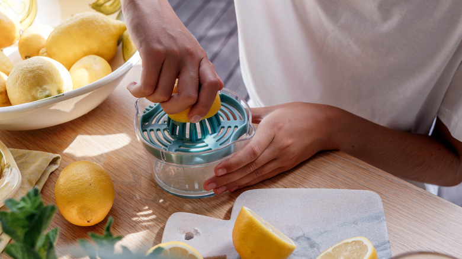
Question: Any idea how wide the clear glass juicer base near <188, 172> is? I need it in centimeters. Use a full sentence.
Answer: Width-wise, the clear glass juicer base near <188, 172> comes in at 12.4 cm.

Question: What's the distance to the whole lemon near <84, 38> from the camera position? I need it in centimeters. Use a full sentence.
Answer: The distance between the lens and the whole lemon near <84, 38> is 64.9 cm.

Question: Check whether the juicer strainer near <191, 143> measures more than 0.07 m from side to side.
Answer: yes

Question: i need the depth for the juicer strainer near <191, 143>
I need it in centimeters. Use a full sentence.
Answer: Relative to the camera, the juicer strainer near <191, 143> sits at a depth of 58.1 cm.

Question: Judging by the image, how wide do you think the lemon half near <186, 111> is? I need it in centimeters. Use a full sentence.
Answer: The real-world width of the lemon half near <186, 111> is close to 5.7 cm.

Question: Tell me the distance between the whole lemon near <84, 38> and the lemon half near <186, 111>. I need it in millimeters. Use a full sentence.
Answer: Measured point to point, the whole lemon near <84, 38> and the lemon half near <186, 111> are 181 mm apart.

